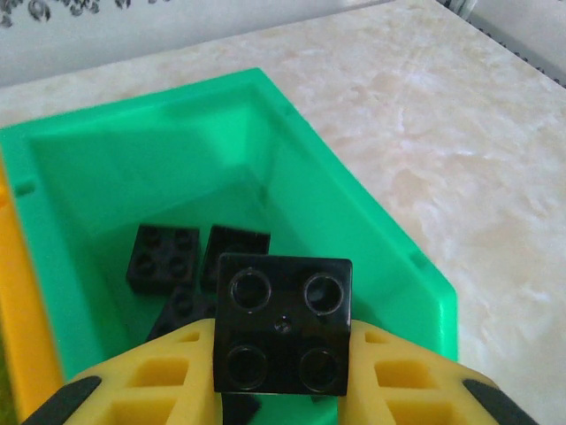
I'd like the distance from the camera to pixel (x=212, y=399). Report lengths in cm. About 7 centimeters from the camera.
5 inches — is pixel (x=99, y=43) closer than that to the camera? No
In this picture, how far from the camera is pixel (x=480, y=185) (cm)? 26 centimeters or so.
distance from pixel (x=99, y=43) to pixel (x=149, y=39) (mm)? I get 42 millimeters.
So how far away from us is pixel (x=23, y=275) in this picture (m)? 0.11 meters.
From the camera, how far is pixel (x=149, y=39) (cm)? Estimated at 30 centimeters.
